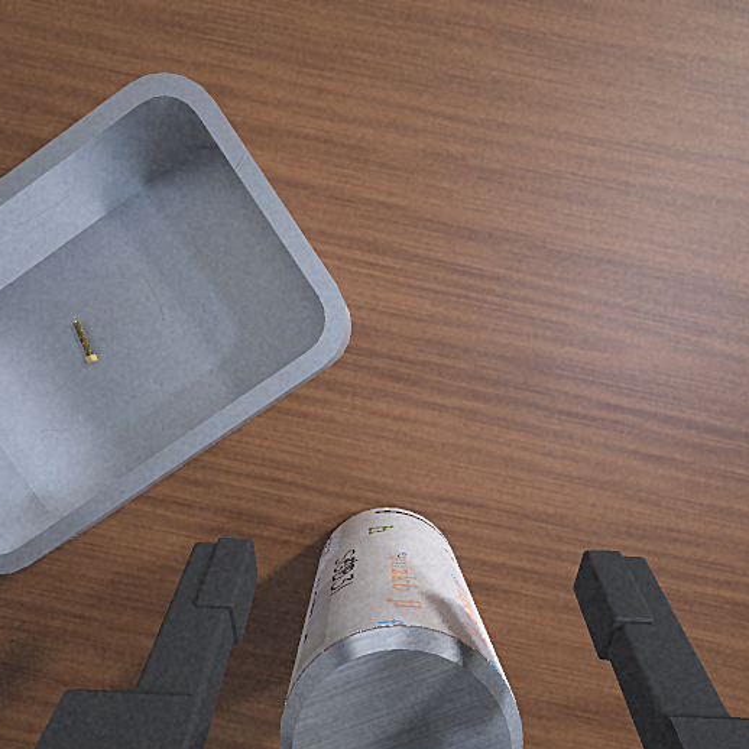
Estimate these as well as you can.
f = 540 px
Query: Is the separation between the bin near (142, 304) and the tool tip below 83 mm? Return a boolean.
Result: False
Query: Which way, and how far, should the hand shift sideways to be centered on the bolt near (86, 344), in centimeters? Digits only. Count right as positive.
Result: -14.6
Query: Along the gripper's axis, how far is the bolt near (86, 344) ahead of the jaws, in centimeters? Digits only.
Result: 13.0
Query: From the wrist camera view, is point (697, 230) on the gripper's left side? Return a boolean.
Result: False
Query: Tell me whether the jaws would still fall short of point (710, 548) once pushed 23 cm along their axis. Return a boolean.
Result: False
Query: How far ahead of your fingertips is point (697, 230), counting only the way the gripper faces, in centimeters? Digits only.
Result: 16.5
